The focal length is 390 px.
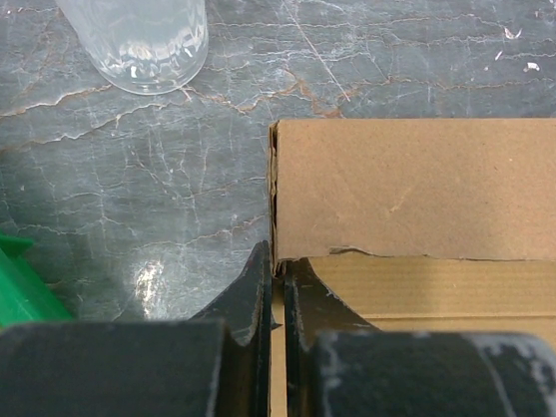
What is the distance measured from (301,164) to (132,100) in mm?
136

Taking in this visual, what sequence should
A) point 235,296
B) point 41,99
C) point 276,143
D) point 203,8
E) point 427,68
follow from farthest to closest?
1. point 427,68
2. point 41,99
3. point 203,8
4. point 276,143
5. point 235,296

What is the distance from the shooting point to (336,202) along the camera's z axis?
110 mm

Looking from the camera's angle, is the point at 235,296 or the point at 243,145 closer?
the point at 235,296

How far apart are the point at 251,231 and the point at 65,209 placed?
9.5cm

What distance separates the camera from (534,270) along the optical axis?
0.672 feet

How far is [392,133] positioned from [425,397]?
101mm

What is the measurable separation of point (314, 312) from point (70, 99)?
0.190 metres

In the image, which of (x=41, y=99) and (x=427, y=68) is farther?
(x=427, y=68)

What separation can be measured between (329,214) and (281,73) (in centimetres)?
13.9

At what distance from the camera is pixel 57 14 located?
0.710 ft

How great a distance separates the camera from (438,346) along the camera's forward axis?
0.107 feet

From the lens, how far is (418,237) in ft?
0.344

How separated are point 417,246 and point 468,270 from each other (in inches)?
4.74

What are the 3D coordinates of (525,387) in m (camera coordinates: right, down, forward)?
(0.020, 0.014, 0.030)

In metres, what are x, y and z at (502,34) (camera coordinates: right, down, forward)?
(0.142, -0.110, 0.241)

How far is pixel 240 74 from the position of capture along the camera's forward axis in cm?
22.0

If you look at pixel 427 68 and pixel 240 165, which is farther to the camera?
pixel 427 68

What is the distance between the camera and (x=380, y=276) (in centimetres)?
20.0

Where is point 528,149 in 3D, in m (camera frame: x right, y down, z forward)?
(0.077, -0.018, 0.117)

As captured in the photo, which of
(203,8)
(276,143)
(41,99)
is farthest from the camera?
(41,99)

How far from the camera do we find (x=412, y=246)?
0.340 feet

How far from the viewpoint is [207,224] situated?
0.204m
